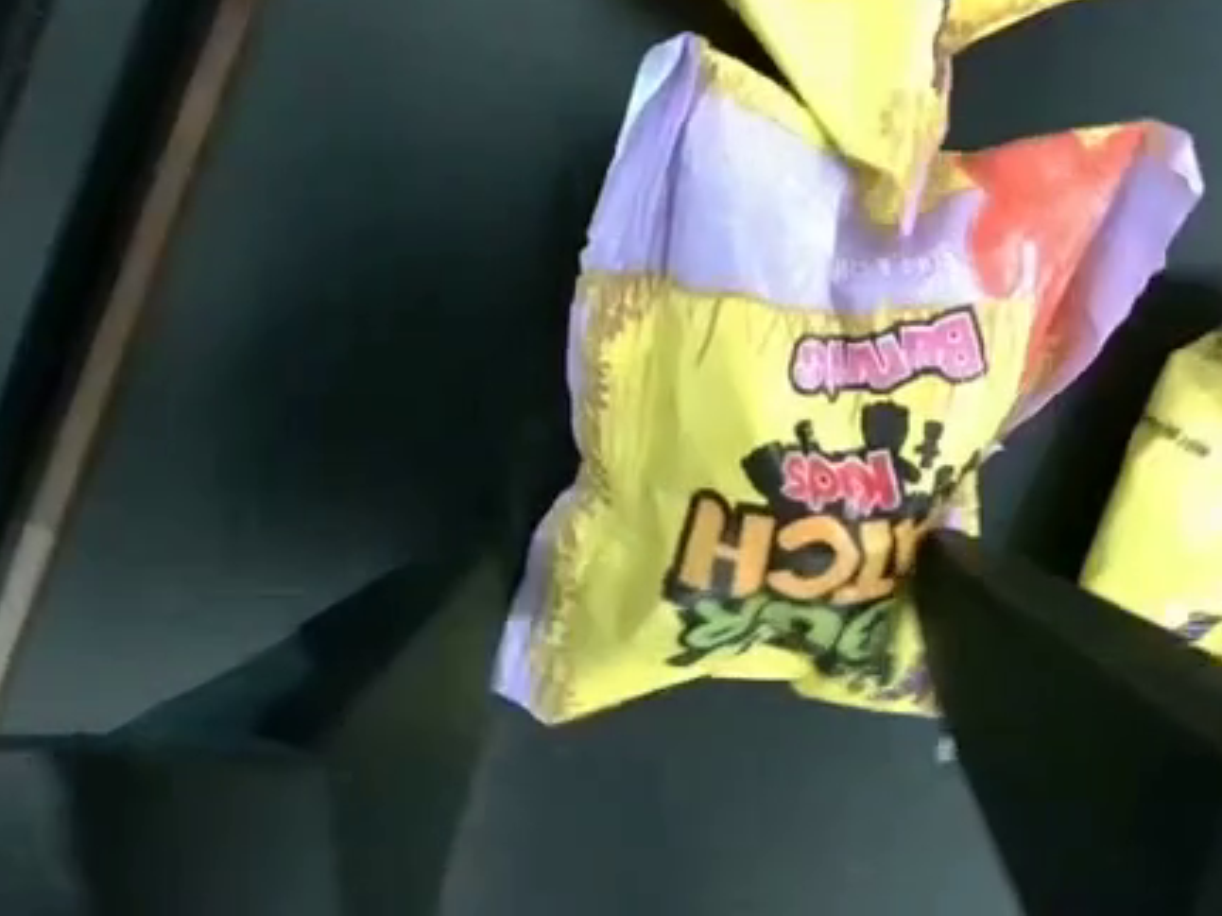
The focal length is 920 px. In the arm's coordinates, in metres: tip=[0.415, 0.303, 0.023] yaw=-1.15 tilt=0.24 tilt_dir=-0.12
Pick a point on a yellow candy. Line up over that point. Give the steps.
Yellow candy: pixel (806, 449)
Where the gripper would land: (714, 574)
Error right in the image ≈ 0.007 m
Error up in the image ≈ 0.018 m
Image right, in the arm's axes = (cos(yaw), sin(yaw)) = (cos(-1.15), sin(-1.15)) = (0.408, -0.913)
Image up, in the arm's axes = (-sin(yaw), cos(yaw)) = (0.913, 0.408)
Move = error right * image right + error up * image up = 0.007 * (0.408, -0.913) + 0.018 * (0.913, 0.408) = (0.019, 0.001) m
New position = tip + move = (0.415, 0.303) + (0.019, 0.001) = (0.434, 0.304) m
Distance to move = sqrt(0.019^2 + 0.001^2) = 0.019 m
Lined up before the move (within 0.02 m)? 0.019 < 0.02, so yes
